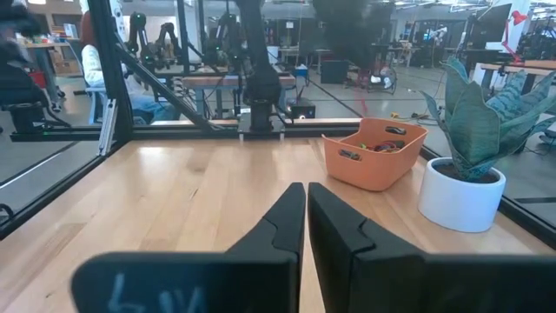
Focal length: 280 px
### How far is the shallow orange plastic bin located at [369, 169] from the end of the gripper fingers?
Approx. 15.4 inches

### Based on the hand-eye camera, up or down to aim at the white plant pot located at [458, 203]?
Down

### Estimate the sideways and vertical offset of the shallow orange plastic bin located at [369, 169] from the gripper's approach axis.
5.7 inches to the right, then 5.2 inches down

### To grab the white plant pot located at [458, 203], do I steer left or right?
Right

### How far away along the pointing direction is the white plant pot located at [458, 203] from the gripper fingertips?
Approx. 9.0 inches

